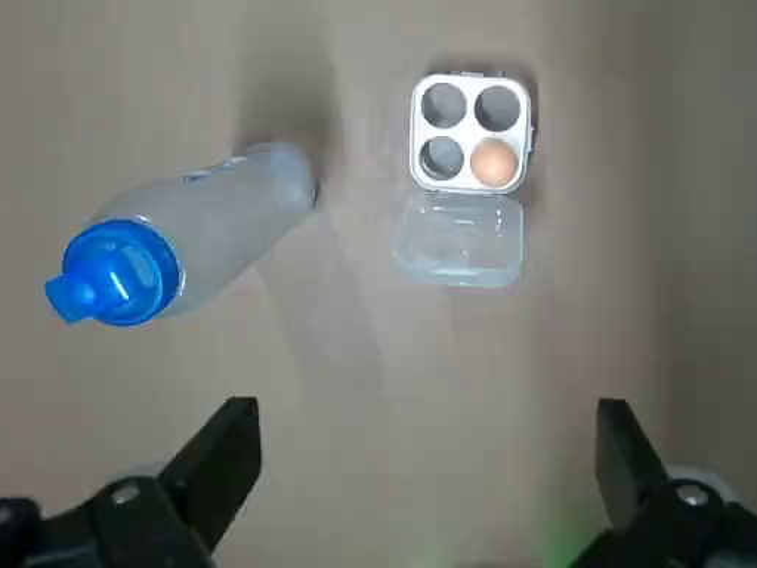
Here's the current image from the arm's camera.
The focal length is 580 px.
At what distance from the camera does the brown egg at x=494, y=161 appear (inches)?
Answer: 19.5
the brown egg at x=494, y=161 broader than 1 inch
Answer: Yes
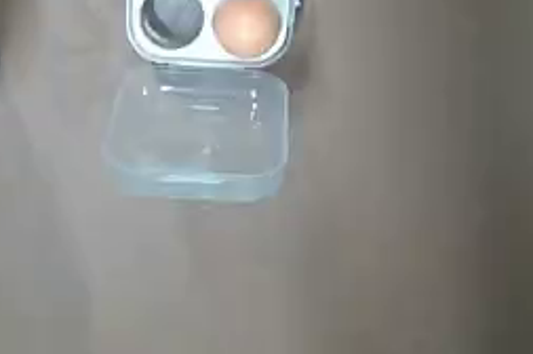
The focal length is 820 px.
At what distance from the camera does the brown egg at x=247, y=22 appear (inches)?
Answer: 19.5
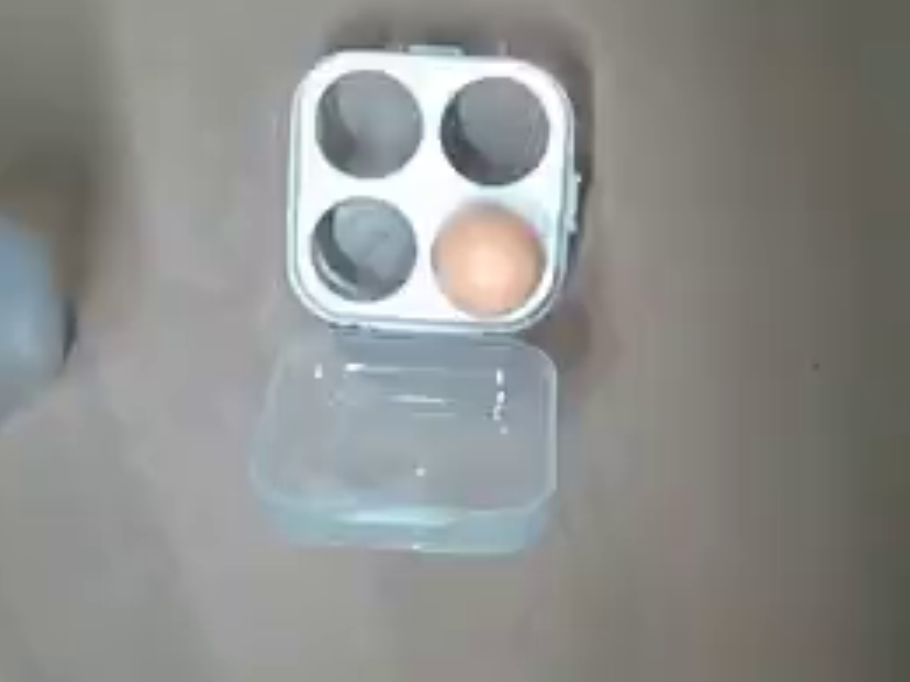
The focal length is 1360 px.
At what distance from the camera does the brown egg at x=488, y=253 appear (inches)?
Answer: 19.5
